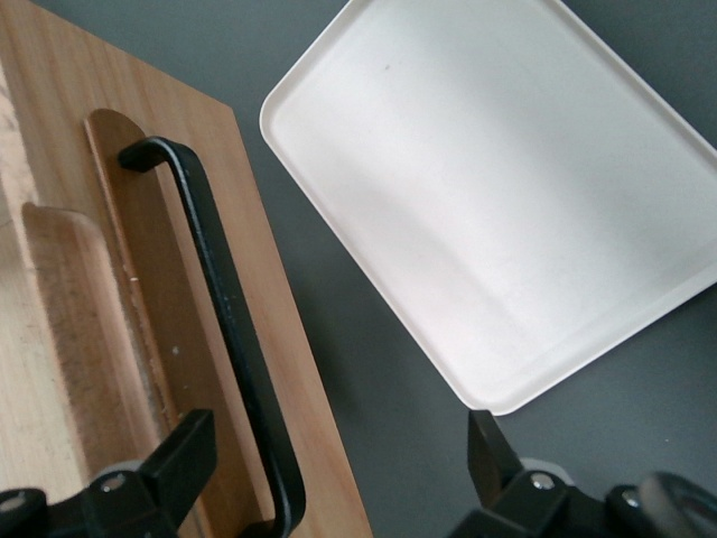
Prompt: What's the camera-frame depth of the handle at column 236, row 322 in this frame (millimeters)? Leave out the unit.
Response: 158

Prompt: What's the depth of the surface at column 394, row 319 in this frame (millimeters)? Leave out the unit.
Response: 420

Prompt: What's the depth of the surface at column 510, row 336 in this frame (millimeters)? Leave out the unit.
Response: 380

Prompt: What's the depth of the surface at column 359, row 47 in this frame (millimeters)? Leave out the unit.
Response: 419

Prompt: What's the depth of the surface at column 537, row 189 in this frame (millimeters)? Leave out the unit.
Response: 367

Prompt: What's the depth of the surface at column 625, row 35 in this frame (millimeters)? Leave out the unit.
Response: 341

